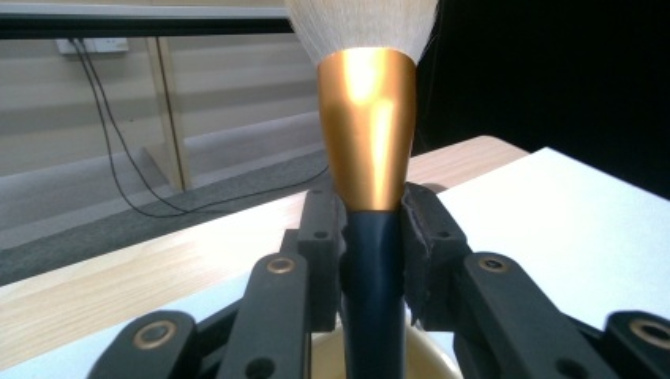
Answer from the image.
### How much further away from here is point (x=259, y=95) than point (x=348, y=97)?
Just about 1.370 m.

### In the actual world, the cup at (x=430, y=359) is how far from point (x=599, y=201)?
roughly 0.438 m

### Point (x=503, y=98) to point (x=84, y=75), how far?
I get 1.323 m.

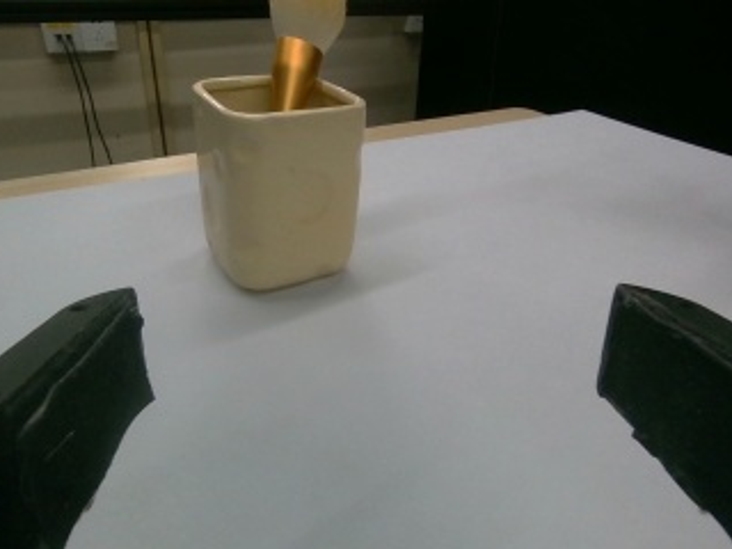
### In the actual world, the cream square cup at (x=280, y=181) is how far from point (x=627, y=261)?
roughly 0.262 m

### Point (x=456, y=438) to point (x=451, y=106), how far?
I get 1.477 m.

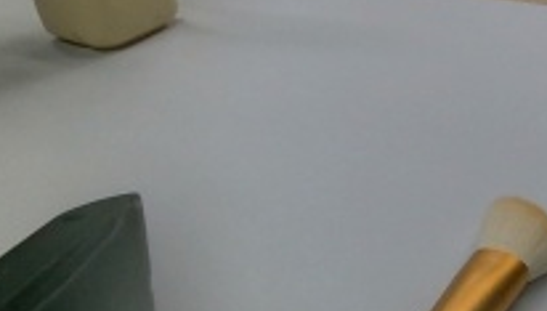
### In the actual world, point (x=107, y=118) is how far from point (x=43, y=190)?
roughly 0.067 m

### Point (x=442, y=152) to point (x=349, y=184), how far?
I get 0.050 m.

